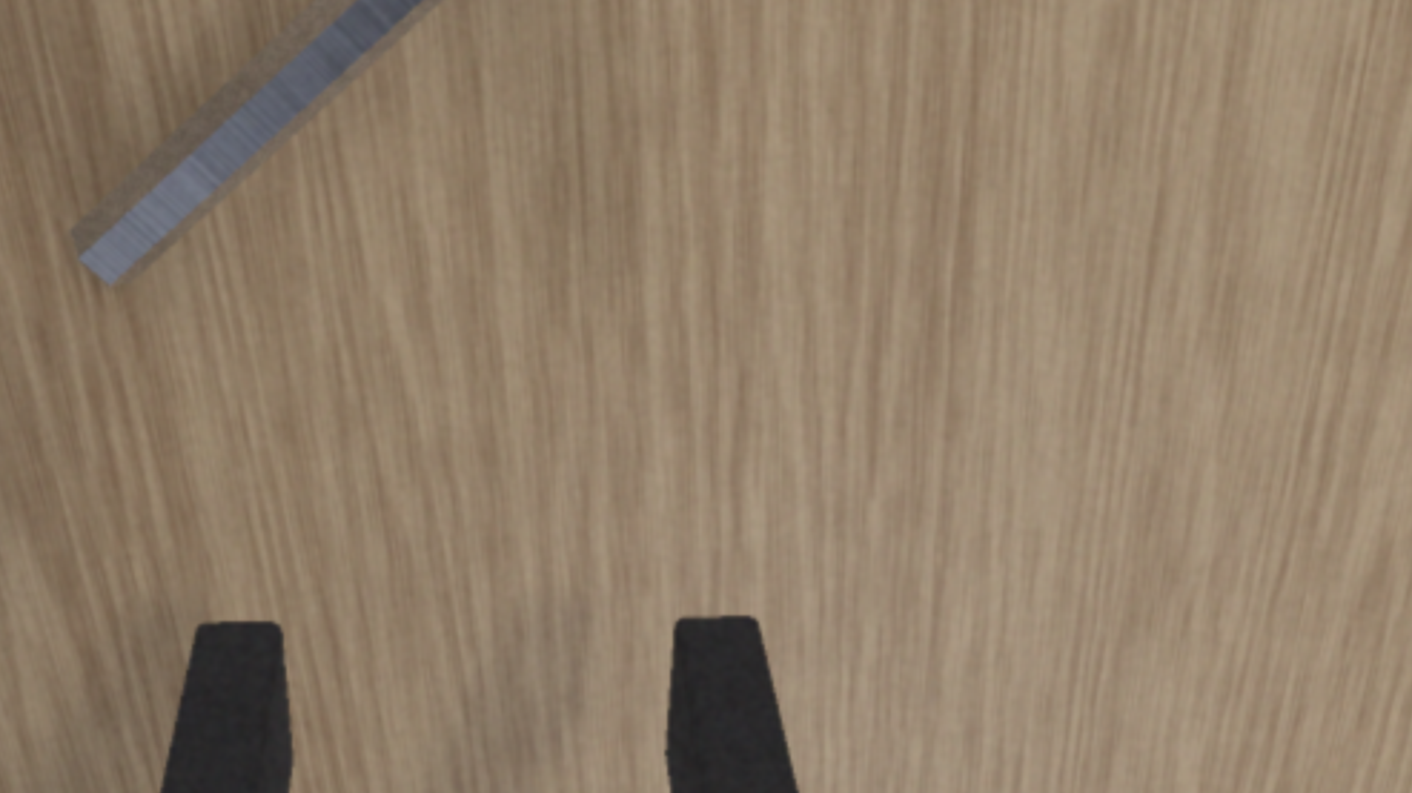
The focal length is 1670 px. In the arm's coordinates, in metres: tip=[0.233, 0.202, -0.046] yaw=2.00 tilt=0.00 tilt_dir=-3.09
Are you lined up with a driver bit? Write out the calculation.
Driver bit: pixel (299, 73)
Spot straight below the gripper: (477, 487)
Offset right in the picture ≈ -0.016 m
Offset up in the picture ≈ 0.050 m
Picture right, in the arm's axes = (cos(yaw), sin(yaw)) = (cos(2.00), sin(2.00)) = (-0.416, 0.909)
Picture up, in the arm's axes = (-sin(yaw), cos(yaw)) = (-0.909, -0.416)
Move = offset right × picture right + offset up × picture up = -0.016 × (-0.416, 0.909) + 0.050 × (-0.909, -0.416) = (-0.039, -0.035) m
New position = tip + move = (0.233, 0.202) + (-0.039, -0.035) = (0.194, 0.167) m
Distance to move = √((-0.039)² + (-0.035)²) = 0.052 m
Lined up (within 0.02 m)? 0.052 ≥ 0.02, so no
